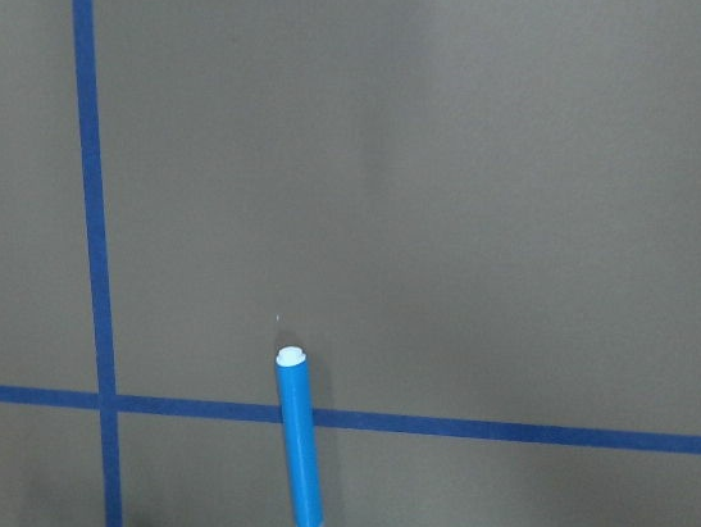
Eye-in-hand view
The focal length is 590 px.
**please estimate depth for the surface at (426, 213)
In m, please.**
around 0.287 metres

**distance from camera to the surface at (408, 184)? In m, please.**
around 0.284 metres

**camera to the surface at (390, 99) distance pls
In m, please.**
around 0.276 metres

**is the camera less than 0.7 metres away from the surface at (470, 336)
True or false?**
true

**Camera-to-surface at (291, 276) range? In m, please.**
around 0.298 metres

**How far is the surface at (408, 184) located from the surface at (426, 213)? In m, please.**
around 0.017 metres

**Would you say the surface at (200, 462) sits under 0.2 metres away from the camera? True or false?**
false

